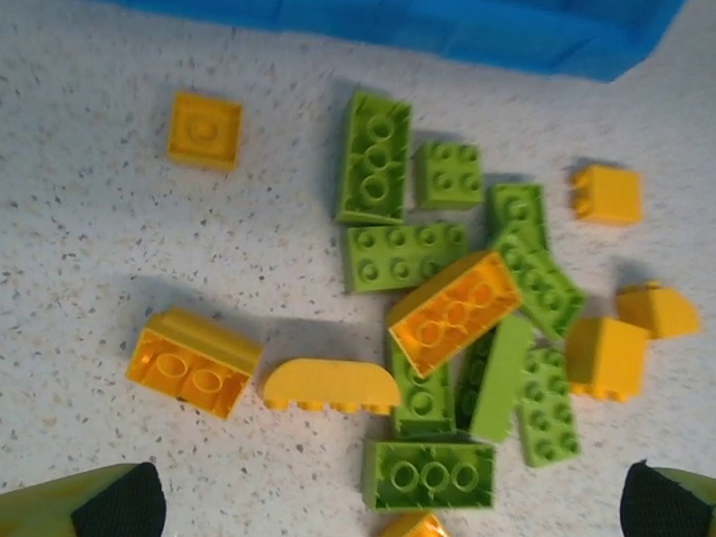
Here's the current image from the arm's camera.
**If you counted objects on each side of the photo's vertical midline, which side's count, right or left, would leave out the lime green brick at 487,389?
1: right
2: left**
2

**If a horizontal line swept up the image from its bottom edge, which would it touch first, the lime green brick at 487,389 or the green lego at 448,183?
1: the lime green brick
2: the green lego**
1

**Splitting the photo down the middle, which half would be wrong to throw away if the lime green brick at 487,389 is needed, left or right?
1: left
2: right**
2

